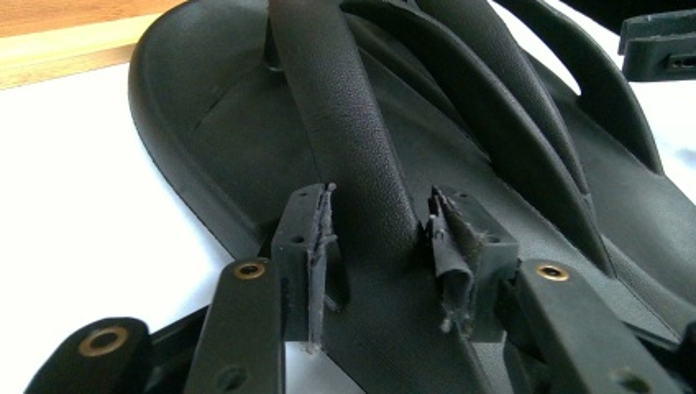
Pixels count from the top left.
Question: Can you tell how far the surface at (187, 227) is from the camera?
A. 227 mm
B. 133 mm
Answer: B. 133 mm

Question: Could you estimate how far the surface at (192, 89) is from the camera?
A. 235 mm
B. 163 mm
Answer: B. 163 mm

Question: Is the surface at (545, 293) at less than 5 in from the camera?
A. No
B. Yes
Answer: B. Yes

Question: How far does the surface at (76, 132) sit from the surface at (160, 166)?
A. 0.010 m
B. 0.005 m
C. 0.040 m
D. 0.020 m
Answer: C. 0.040 m

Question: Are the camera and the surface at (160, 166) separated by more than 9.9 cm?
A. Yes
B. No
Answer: A. Yes

